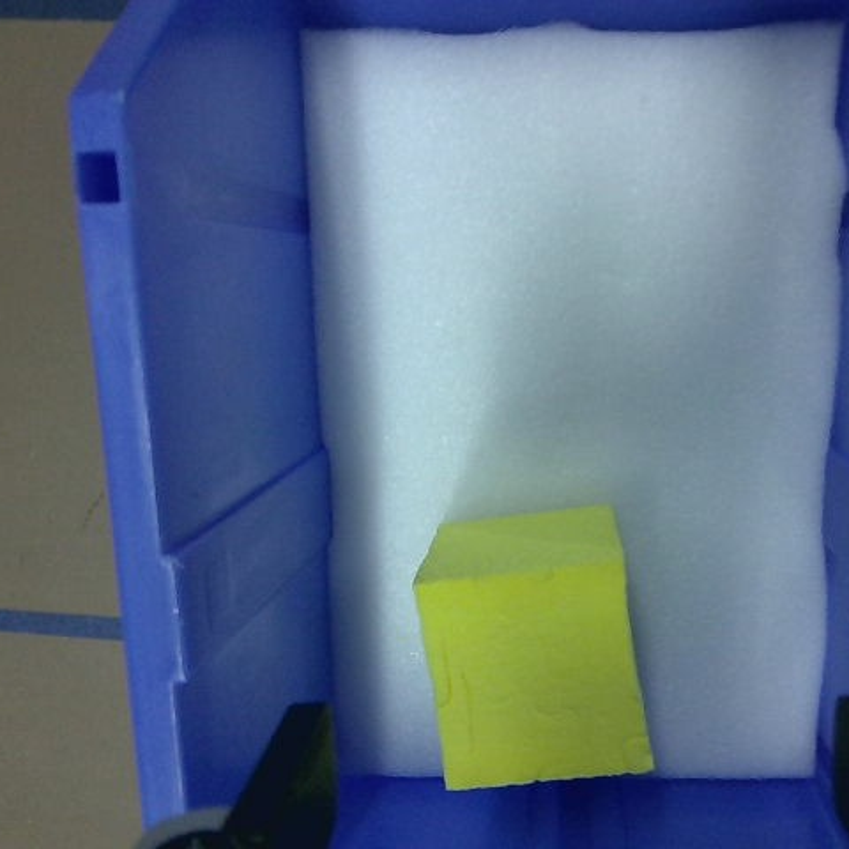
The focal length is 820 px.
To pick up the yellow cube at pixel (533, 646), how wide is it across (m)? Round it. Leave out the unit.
0.06
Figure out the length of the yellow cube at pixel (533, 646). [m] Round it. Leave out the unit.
0.08
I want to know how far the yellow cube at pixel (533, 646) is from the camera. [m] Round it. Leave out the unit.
0.22
